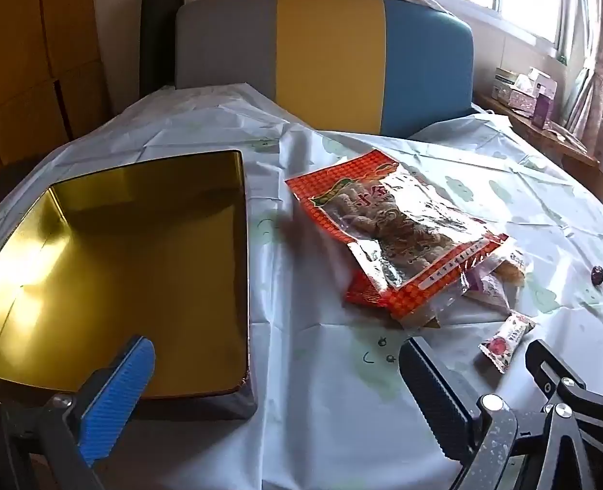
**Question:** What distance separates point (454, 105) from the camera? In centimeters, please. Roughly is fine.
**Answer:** 90 cm

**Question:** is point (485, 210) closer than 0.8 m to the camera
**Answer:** Yes

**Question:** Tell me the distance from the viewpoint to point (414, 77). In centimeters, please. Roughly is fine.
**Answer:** 86 cm

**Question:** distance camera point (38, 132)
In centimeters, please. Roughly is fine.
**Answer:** 69 cm

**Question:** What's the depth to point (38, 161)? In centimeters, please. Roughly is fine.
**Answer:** 48 cm

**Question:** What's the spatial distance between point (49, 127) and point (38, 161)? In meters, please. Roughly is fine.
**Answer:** 0.46 m

